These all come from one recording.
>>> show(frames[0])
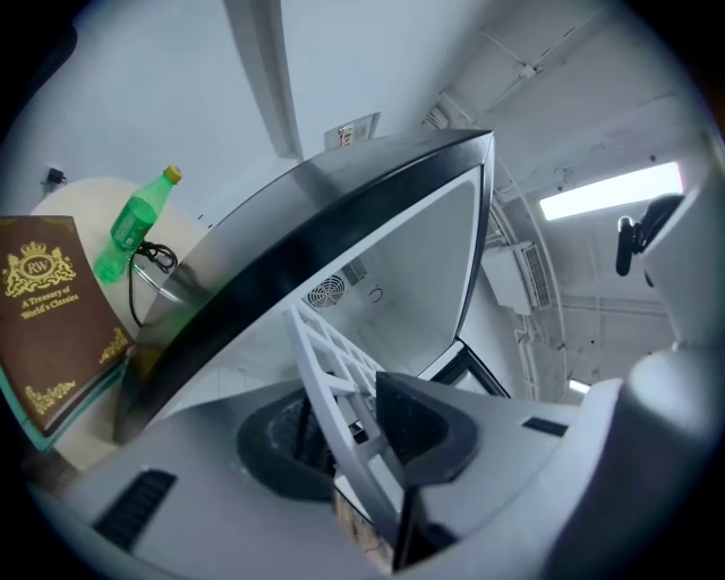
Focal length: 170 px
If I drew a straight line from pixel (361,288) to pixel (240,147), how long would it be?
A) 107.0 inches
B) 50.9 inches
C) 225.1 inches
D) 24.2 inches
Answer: B
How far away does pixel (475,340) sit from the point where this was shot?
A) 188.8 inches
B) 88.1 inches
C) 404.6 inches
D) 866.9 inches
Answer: B
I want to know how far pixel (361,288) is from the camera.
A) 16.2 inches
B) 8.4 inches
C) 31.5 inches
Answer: A
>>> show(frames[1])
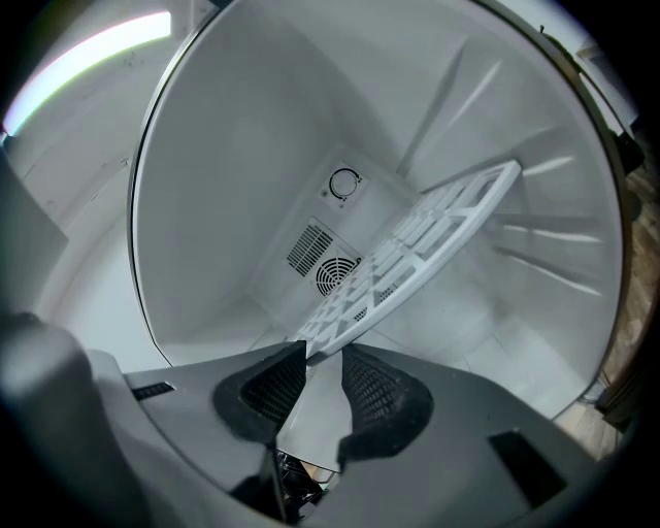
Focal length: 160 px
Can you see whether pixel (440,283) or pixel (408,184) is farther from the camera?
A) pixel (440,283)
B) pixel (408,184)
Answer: A
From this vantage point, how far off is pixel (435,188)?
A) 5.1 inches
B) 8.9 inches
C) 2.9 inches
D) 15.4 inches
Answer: A
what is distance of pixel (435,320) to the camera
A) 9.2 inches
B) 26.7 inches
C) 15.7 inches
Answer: A
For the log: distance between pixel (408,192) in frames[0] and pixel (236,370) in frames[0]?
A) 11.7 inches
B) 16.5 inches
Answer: B
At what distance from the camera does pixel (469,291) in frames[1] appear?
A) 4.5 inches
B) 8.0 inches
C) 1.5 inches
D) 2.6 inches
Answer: B
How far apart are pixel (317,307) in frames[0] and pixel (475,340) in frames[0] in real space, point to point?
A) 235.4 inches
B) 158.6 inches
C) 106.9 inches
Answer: C
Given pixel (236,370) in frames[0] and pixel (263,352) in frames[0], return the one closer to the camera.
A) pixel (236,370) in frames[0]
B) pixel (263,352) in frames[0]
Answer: A
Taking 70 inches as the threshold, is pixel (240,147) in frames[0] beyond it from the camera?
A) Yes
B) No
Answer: B
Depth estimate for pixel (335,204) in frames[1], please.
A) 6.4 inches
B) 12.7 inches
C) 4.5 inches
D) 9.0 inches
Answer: D
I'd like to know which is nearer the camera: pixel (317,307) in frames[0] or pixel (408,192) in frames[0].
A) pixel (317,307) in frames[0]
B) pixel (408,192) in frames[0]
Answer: B
